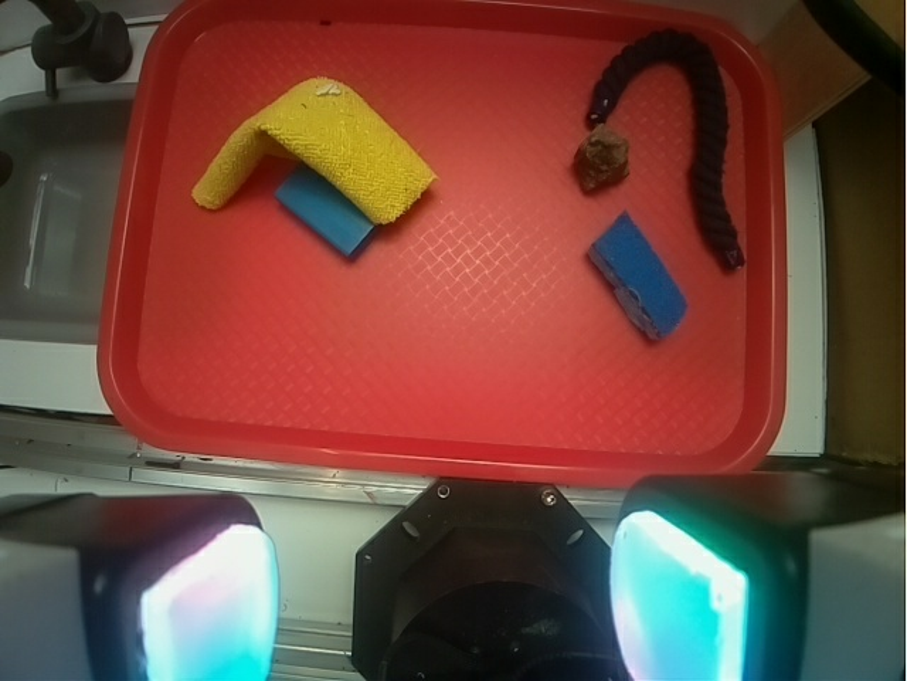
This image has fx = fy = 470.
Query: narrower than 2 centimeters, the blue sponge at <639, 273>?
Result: no
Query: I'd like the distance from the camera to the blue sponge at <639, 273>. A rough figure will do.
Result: approximately 27 centimeters
